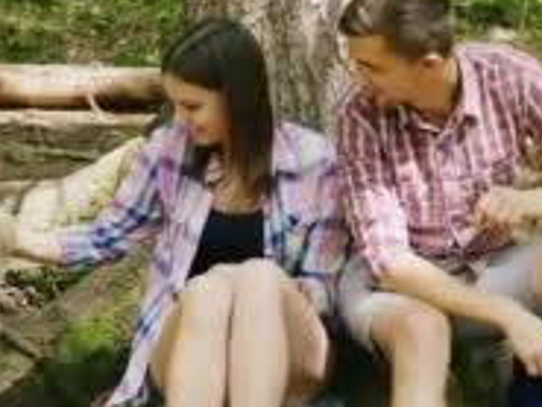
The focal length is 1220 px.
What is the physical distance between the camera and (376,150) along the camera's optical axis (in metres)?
3.80

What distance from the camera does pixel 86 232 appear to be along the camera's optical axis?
4.28 meters

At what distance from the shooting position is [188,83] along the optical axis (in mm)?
3813

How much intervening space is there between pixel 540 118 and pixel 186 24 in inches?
54.8

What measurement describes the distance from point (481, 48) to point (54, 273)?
9.44ft

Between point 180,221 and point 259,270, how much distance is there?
0.55 metres

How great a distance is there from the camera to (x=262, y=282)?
363 cm

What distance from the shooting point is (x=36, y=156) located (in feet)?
24.0

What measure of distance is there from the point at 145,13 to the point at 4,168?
3.92 meters

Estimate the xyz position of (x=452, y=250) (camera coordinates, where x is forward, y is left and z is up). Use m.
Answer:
(3.90, -0.59, -0.15)

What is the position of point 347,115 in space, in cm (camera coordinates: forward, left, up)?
(381, -24, 27)

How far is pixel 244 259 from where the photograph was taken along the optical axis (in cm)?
411

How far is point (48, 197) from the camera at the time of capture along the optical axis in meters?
6.00

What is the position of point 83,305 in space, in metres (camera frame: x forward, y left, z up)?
(5.10, 0.77, -0.43)

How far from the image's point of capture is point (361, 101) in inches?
150

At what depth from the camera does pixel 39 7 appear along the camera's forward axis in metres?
10.8

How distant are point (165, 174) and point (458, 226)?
102cm

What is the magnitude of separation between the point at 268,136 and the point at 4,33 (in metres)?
6.72
